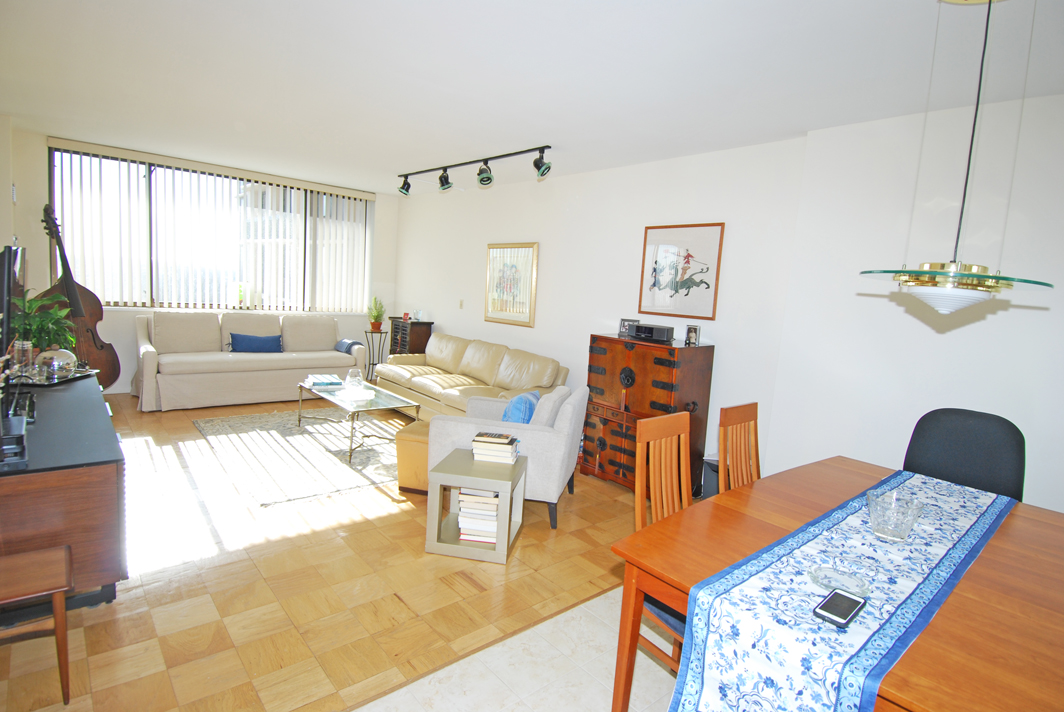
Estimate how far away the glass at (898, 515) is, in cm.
174.2
